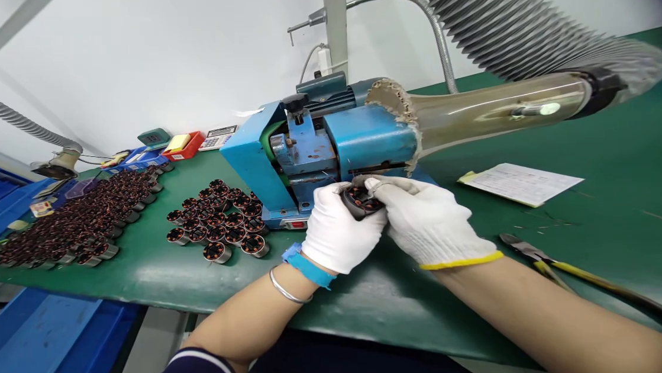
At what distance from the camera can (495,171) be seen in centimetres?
44.9

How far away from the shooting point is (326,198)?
0.744 feet

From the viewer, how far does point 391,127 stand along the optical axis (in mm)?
243

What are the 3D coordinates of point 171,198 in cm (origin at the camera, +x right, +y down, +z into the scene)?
(-55.0, 5.7, 51.5)

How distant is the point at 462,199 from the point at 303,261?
1.004ft

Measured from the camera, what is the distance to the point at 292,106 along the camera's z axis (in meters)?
0.30

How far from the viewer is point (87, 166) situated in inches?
27.02

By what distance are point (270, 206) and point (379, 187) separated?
168 millimetres

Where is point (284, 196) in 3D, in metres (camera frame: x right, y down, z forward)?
(-0.069, 0.019, 0.287)

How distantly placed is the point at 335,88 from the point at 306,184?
29.1 centimetres

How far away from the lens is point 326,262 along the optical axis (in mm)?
215

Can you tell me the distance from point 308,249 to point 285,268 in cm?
4.2

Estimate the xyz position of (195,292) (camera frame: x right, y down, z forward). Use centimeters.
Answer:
(-22.5, 25.1, 25.9)

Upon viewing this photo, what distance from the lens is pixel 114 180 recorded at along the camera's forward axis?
1.725ft

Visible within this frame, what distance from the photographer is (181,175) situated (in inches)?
23.90

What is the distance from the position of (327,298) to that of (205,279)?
0.21 meters

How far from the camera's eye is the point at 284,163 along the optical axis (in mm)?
234

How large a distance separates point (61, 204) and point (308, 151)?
1.14 metres
